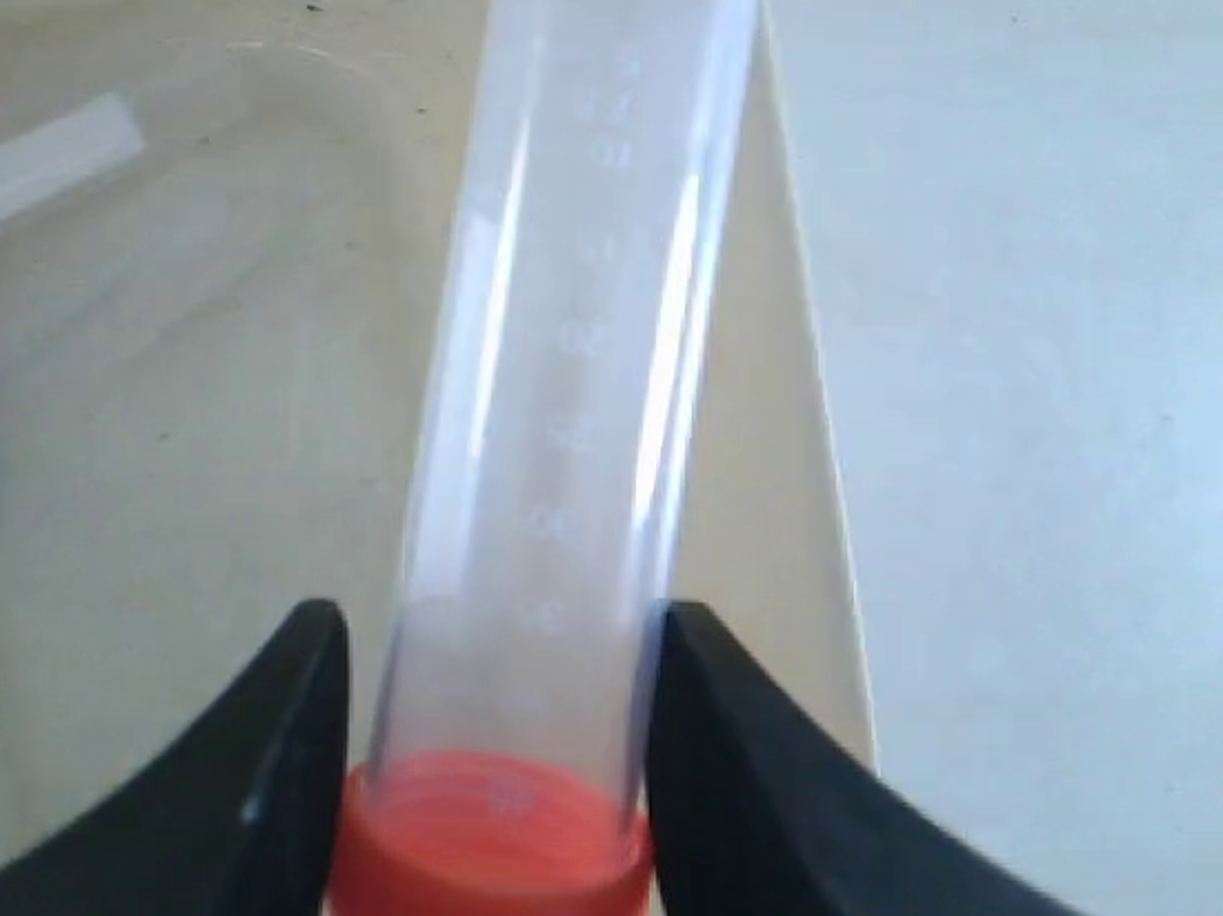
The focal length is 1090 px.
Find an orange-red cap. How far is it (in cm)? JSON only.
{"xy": [439, 894], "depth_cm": 9.6}
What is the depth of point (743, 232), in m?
0.310
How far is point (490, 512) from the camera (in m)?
0.118
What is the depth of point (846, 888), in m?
0.068
